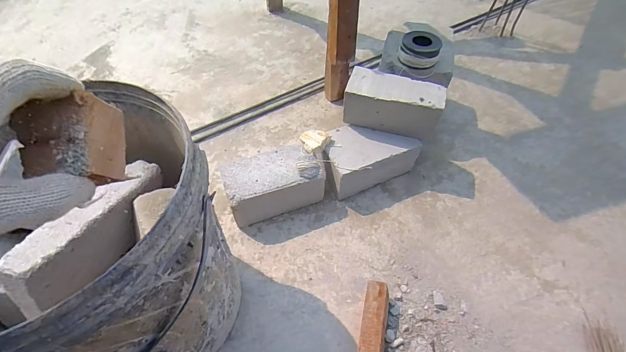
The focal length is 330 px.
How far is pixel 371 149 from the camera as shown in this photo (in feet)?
2.280

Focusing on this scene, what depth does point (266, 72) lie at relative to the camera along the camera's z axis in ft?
3.387

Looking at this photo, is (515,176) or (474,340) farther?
(515,176)

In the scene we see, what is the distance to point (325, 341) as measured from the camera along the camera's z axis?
1.858 ft

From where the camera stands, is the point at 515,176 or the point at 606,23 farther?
the point at 606,23

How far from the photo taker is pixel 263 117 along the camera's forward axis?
2.988 ft

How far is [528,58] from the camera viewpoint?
1077 millimetres

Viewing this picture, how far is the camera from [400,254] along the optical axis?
2.189ft

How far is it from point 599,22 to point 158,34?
1695 millimetres

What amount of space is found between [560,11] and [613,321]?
1223 mm

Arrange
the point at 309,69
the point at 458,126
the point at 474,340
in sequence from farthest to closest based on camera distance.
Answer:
the point at 309,69 > the point at 458,126 > the point at 474,340

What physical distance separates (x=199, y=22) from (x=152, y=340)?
116.6 centimetres

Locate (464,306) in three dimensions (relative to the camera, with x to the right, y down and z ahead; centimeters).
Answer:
(27.8, 23.8, 59.9)

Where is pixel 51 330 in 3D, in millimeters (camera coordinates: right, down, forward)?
(-193, 114, 241)

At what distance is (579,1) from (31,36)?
2.082 m

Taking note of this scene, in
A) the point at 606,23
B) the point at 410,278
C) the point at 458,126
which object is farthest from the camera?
the point at 606,23

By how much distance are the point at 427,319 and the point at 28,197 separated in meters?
0.582

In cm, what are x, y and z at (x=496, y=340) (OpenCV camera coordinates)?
(31.6, 28.3, 56.2)

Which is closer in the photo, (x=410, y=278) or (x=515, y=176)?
(x=410, y=278)

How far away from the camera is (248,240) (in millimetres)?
684

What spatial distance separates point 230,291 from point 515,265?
0.549m

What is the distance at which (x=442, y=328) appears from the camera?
0.571 metres

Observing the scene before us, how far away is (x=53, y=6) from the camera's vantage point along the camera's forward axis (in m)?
1.280
